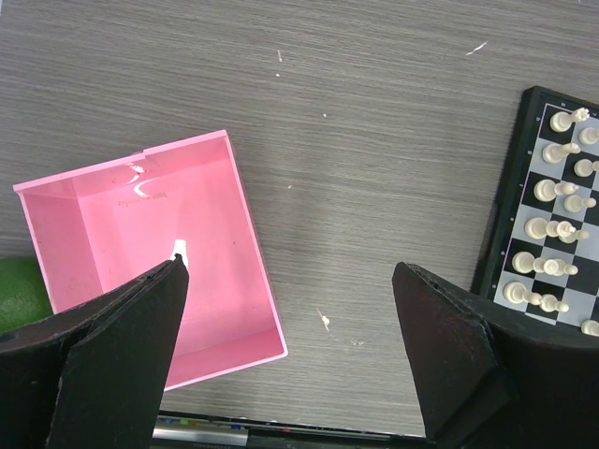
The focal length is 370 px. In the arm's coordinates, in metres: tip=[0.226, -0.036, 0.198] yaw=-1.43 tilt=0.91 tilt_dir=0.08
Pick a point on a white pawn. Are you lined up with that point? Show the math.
White pawn: pixel (562, 121)
Where the gripper would land if it went straight down: (279, 252)
Gap right in the picture ≈ 0.254 m
Gap up in the picture ≈ 0.118 m
Picture right, in the arm's axes = (cos(yaw), sin(yaw)) = (cos(-1.43), sin(-1.43)) = (0.140, -0.990)
Picture up, in the arm's axes = (-sin(yaw), cos(yaw)) = (0.990, 0.140)
Move = gap right × picture right + gap up × picture up = 0.254 × (0.140, -0.990) + 0.118 × (0.990, 0.140) = (0.152, -0.235) m
Target = tip + move = (0.226, -0.036) + (0.152, -0.235) = (0.378, -0.271) m
Distance to move = √(0.152² + (-0.235)²) = 0.280 m
Lined up (within 0.02 m)? 0.280 ≥ 0.02, so no
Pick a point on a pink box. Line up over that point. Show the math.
Pink box: pixel (107, 220)
Where the gripper would land if it went straight down: (279, 252)
Gap right in the picture ≈ -0.151 m
Gap up in the picture ≈ 0.030 m
Picture right, in the arm's axes = (cos(yaw), sin(yaw)) = (cos(-1.43), sin(-1.43)) = (0.140, -0.990)
Picture up, in the arm's axes = (-sin(yaw), cos(yaw)) = (0.990, 0.140)
Move = gap right × picture right + gap up × picture up = -0.151 × (0.140, -0.990) + 0.030 × (0.990, 0.140) = (0.009, 0.154) m
Target = tip + move = (0.226, -0.036) + (0.009, 0.154) = (0.235, 0.118) m
Distance to move = √(0.009² + 0.154²) = 0.154 m
Lined up to begin with (within 0.02 m)? 0.154 ≥ 0.02, so no
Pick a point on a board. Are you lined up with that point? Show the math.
Board: pixel (517, 205)
Where the gripper would land if it went straight down: (279, 252)
Gap right in the picture ≈ 0.215 m
Gap up in the picture ≈ 0.042 m
Picture right, in the arm's axes = (cos(yaw), sin(yaw)) = (cos(-1.43), sin(-1.43)) = (0.140, -0.990)
Picture up, in the arm's axes = (-sin(yaw), cos(yaw)) = (0.990, 0.140)
Move = gap right × picture right + gap up × picture up = 0.215 × (0.140, -0.990) + 0.042 × (0.990, 0.140) = (0.072, -0.207) m
Target = tip + move = (0.226, -0.036) + (0.072, -0.207) = (0.298, -0.243) m
Distance to move = √(0.072² + (-0.207)²) = 0.219 m
Lined up (within 0.02 m)? 0.219 ≥ 0.02, so no
